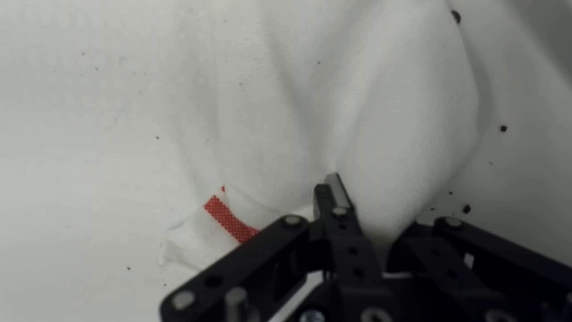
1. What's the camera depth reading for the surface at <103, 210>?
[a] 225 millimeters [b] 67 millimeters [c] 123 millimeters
[a]
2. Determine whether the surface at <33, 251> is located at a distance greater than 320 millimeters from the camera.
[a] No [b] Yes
[a]
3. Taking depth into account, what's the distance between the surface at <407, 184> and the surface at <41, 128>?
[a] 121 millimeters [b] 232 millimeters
[b]
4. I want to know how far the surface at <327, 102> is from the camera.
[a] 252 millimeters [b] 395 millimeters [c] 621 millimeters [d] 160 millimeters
[d]
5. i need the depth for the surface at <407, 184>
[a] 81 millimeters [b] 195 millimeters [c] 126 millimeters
[c]
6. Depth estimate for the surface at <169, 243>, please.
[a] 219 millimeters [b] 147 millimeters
[a]
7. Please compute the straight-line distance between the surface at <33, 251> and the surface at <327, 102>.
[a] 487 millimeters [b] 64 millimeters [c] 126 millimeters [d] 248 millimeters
[d]
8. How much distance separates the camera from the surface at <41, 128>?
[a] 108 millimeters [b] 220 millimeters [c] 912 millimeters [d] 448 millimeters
[b]
